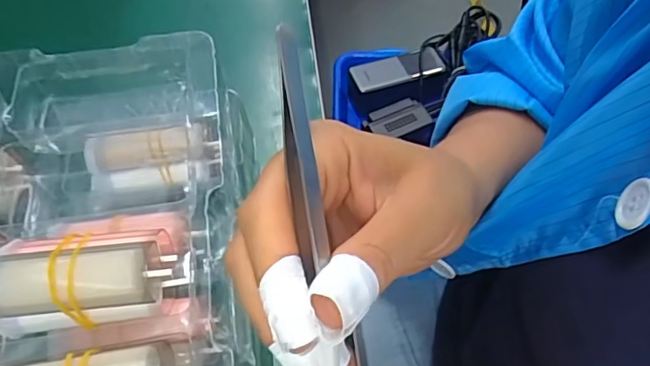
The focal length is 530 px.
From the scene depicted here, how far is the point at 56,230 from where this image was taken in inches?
10.26

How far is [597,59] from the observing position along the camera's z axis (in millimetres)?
224

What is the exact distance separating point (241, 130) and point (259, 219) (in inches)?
5.64

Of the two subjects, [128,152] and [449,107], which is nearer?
[128,152]

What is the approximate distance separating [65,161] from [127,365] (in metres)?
0.13

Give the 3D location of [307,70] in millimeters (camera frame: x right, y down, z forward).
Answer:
(-12, -76, 362)

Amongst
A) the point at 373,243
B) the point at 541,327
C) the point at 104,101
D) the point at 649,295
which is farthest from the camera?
the point at 104,101

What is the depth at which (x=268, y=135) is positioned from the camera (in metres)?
0.33

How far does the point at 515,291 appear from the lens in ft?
0.86

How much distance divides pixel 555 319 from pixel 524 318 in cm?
2.8

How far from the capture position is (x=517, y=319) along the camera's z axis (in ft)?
0.87

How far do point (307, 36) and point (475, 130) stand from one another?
16.5cm

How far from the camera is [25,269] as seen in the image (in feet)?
0.68

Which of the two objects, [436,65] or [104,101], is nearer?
[104,101]

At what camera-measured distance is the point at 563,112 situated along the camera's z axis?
243 mm

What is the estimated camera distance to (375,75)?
0.69 m

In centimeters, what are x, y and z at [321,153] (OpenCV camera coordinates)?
(-0.1, -1.0, 18.2)

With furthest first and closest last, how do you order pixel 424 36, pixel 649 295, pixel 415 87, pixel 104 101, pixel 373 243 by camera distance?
pixel 424 36, pixel 415 87, pixel 104 101, pixel 649 295, pixel 373 243

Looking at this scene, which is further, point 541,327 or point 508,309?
point 508,309

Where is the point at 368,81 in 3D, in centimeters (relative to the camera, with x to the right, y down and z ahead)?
(5.6, -13.1, 68.4)

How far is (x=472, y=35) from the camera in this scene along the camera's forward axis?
2.364 feet

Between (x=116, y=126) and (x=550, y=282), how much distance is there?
247 millimetres

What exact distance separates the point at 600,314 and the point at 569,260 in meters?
0.03
